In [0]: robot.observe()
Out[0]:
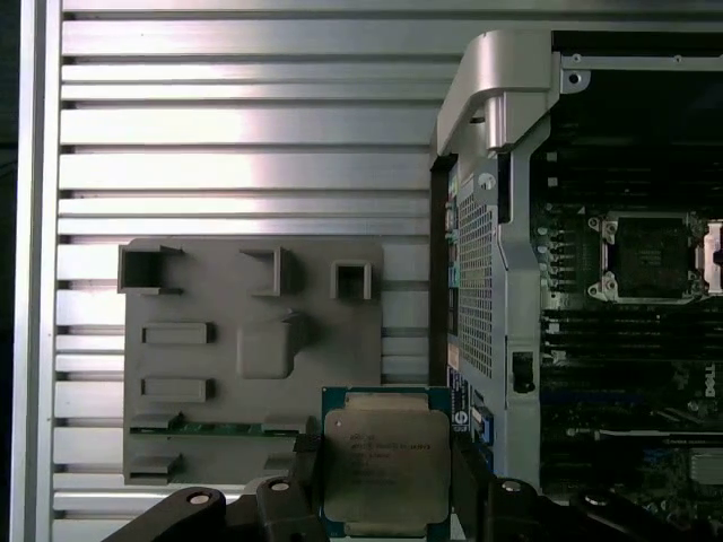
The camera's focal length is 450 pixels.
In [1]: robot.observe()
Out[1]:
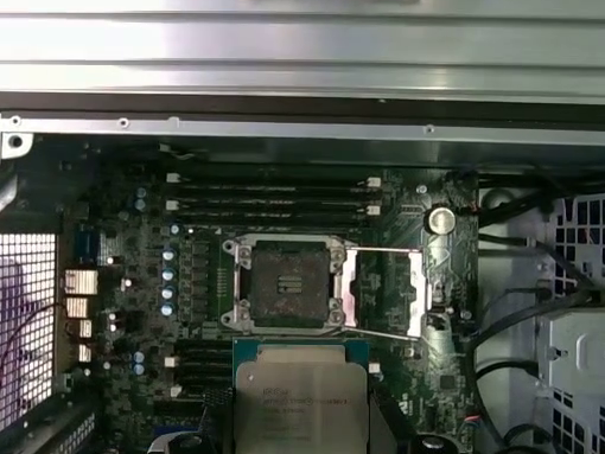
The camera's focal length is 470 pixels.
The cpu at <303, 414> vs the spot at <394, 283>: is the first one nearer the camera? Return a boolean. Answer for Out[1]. True
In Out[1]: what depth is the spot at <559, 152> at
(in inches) Somewhere near 10.1 in.
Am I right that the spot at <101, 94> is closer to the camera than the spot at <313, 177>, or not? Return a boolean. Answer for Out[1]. True
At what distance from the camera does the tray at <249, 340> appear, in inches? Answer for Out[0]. 9.5 in.
